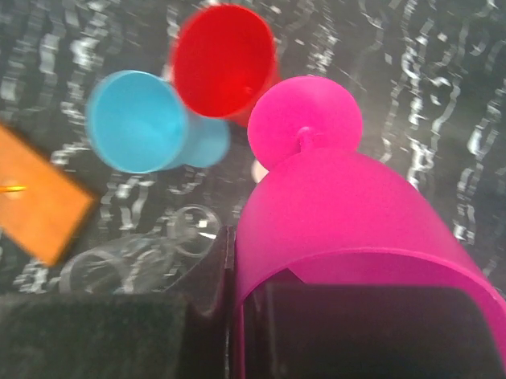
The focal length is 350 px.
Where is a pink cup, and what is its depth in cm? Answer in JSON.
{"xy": [340, 224], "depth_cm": 8.6}
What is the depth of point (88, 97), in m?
0.466
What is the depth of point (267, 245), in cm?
9.2
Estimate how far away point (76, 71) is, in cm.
46.6
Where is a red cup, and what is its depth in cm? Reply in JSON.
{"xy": [224, 63], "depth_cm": 32.0}
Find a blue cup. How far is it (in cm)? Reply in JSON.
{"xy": [150, 137], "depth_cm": 35.0}
